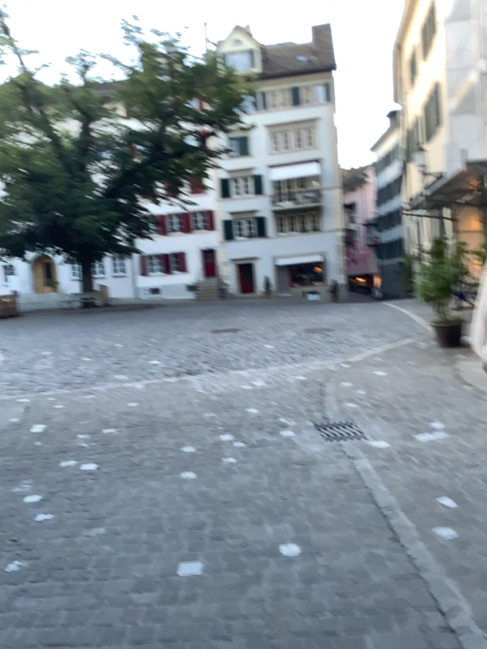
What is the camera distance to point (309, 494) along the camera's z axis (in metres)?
3.23

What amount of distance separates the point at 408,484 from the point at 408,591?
116cm

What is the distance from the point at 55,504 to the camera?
3.27 meters

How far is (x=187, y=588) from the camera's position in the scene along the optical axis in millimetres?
2303

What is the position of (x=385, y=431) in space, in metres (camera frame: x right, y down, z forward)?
(1.14, 0.91, 4.28)

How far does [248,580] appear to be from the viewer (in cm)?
233

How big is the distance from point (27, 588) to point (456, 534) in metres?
2.02

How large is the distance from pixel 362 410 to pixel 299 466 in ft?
4.44

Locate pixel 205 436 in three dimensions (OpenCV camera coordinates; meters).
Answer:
(-0.31, 1.00, 4.50)

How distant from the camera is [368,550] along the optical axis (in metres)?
2.55

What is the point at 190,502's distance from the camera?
3203mm

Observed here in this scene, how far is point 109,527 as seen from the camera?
292 cm

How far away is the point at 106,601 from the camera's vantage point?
2240 mm

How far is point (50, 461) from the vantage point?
4078 mm

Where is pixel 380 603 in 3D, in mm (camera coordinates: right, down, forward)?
(546, 1132, 2121)
